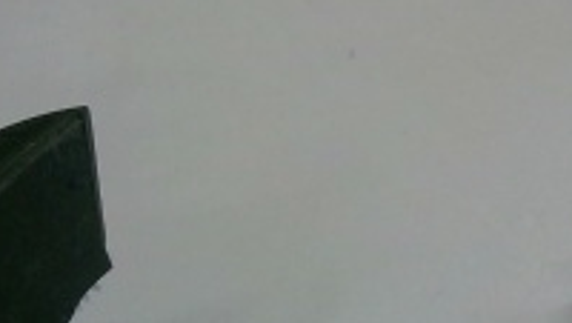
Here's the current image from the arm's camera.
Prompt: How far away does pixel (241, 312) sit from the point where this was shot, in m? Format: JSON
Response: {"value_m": 0.198}

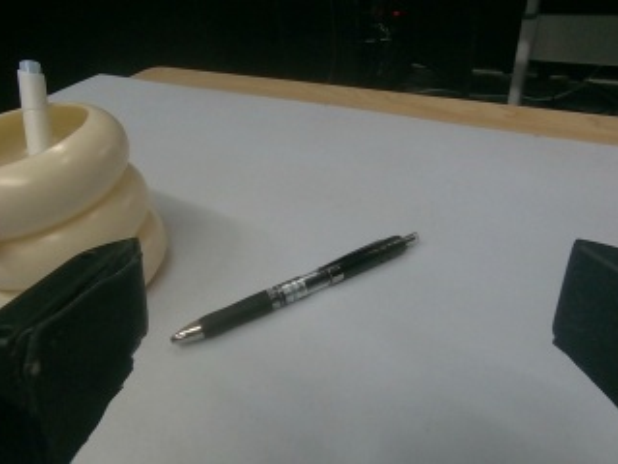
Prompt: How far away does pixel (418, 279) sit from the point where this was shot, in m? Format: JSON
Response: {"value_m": 0.234}

